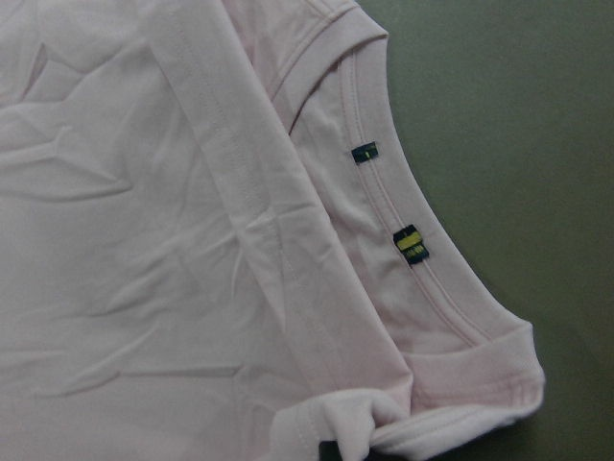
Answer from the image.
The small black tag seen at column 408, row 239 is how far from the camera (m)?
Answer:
0.215
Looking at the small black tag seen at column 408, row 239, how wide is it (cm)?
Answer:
1.1
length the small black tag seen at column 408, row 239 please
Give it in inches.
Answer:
0.7
